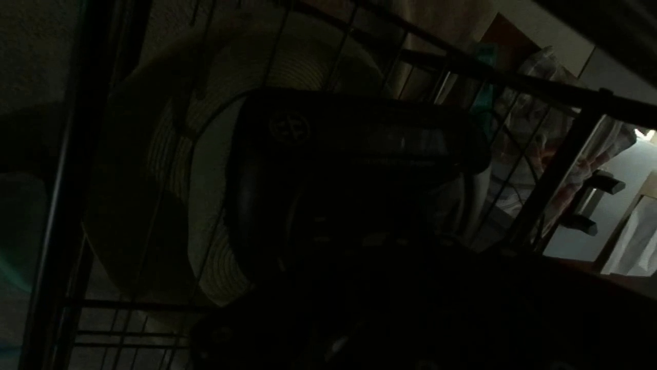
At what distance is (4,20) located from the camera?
366 millimetres

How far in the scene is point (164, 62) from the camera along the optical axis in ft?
0.96

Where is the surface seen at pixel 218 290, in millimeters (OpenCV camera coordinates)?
(-88, 82, 297)

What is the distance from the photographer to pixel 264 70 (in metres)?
0.31

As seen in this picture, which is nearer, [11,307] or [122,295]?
[122,295]

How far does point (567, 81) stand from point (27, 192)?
786 mm

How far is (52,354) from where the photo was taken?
0.20 m

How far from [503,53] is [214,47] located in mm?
468

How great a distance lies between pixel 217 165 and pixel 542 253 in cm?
79.7

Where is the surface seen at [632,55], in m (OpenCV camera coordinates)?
(0.098, -0.043, 0.123)

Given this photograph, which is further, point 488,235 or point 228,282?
point 488,235

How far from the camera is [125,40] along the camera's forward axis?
0.29m

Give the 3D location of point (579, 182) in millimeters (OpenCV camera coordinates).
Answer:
(503, -8, 763)

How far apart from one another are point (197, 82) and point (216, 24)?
1.95 inches

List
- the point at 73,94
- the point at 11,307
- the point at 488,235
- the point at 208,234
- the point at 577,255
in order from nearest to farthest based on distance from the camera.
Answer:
the point at 73,94, the point at 208,234, the point at 488,235, the point at 11,307, the point at 577,255

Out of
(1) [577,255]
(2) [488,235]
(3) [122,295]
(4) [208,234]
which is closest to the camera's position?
(4) [208,234]

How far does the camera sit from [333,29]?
341 mm

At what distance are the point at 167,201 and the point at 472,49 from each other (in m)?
0.47

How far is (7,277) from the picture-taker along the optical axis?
1.272 ft

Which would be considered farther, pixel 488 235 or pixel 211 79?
pixel 488 235

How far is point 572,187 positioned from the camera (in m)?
0.77

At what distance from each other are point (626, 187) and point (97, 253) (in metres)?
0.99

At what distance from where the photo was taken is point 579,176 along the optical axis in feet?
2.47
